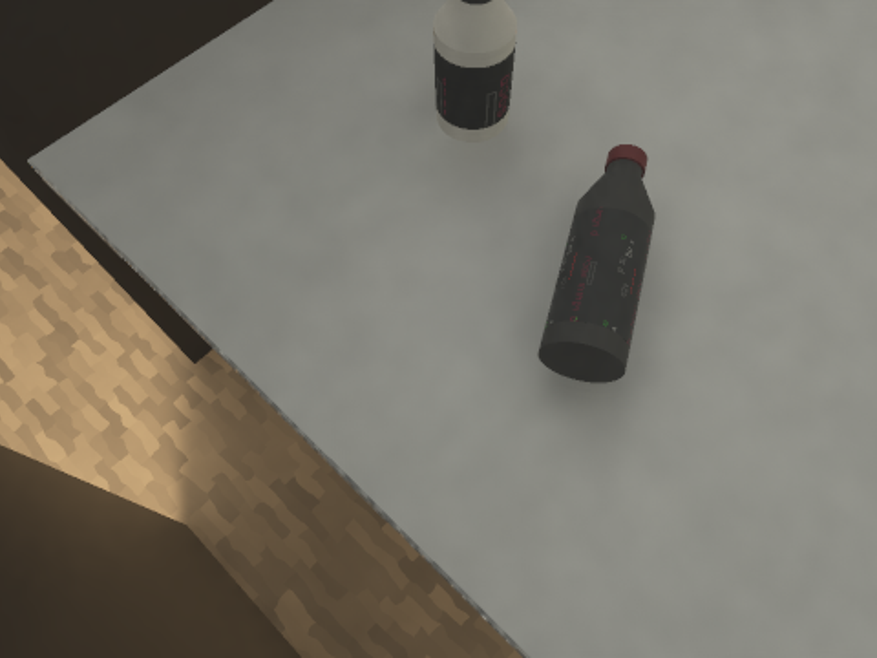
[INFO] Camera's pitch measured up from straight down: 26°
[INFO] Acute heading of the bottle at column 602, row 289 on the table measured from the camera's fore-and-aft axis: 20°
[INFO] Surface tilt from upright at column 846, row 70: 90°
